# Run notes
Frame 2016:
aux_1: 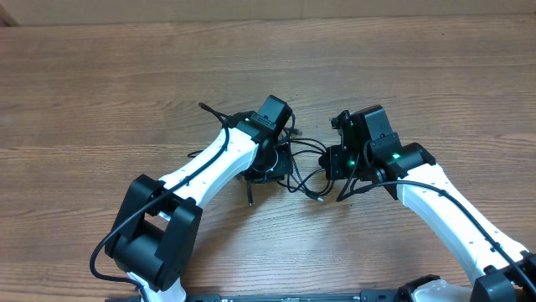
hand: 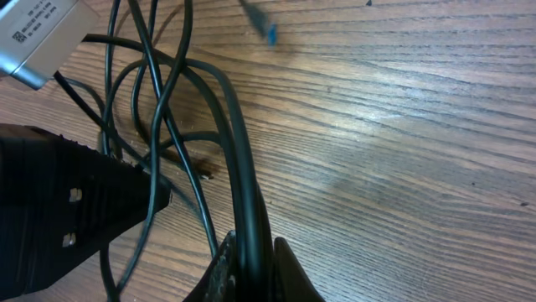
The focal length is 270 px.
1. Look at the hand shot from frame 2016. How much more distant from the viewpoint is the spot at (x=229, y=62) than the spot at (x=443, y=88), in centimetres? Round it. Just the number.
6
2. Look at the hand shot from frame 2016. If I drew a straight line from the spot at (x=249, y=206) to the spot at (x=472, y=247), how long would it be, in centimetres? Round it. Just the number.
15
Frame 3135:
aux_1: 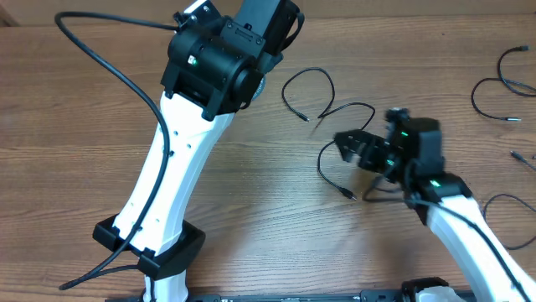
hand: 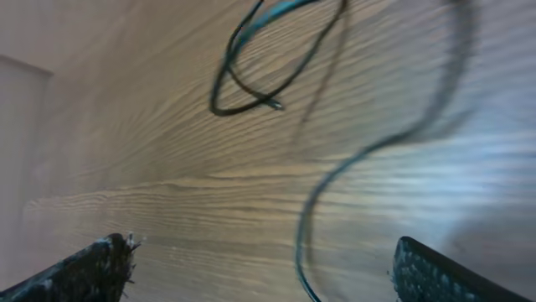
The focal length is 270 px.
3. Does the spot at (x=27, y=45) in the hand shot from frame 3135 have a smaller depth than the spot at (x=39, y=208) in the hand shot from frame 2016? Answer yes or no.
no
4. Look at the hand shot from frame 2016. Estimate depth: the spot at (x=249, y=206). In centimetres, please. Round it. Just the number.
8
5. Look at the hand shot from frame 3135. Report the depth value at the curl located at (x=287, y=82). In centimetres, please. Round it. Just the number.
27
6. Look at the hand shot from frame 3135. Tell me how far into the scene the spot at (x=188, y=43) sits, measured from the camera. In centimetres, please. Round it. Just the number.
39
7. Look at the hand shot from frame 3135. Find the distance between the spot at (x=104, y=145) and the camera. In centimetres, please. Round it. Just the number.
50
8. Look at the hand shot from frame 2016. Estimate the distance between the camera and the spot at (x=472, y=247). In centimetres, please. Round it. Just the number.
15
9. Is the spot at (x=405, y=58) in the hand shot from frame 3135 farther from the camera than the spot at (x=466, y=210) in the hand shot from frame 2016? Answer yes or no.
yes
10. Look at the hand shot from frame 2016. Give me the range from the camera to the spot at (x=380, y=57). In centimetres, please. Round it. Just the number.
17
